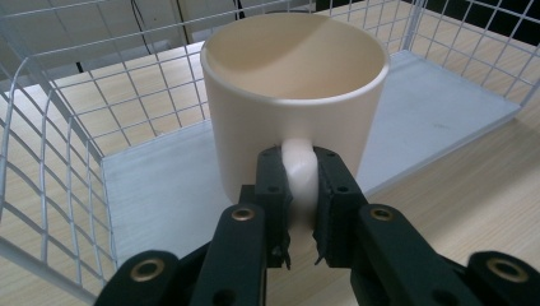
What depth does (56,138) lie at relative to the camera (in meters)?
0.297

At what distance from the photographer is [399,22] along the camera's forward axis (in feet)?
1.543

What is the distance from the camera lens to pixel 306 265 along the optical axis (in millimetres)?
192

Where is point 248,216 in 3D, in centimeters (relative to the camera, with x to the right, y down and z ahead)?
(-0.6, 1.6, 7.2)

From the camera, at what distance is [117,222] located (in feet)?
0.675

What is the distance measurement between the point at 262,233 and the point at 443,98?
30.6cm

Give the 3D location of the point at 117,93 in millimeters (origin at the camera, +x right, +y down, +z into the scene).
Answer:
(-194, -76, 350)

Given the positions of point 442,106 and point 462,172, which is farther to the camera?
point 442,106

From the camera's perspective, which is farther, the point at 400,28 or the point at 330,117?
the point at 400,28

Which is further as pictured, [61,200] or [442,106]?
[442,106]

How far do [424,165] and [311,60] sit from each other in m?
0.143

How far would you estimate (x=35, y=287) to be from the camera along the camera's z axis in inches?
7.43

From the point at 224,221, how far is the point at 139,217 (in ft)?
0.550

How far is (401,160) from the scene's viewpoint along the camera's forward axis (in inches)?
9.28

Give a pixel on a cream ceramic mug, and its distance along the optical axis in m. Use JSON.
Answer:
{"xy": [293, 82], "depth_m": 0.201}

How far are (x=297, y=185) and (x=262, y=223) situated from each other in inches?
0.93

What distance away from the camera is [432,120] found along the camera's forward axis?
0.886ft

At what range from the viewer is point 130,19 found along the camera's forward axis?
64.37 inches
